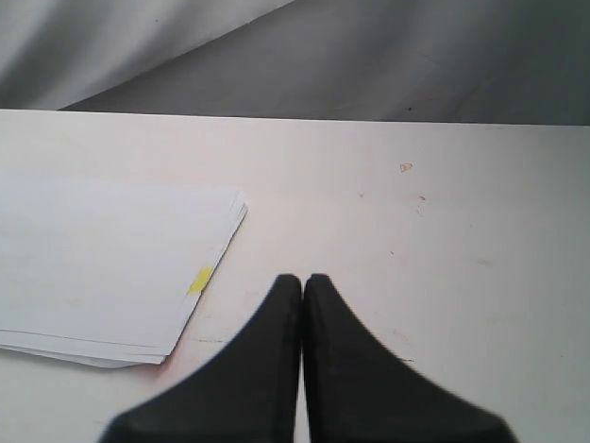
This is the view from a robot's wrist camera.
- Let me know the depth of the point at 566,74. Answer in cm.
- about 82.4 centimetres
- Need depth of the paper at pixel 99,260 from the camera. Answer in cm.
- about 41.0 centimetres
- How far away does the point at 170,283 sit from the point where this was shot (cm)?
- about 38.4 centimetres
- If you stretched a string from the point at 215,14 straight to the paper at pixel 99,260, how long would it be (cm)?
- about 59.6 centimetres
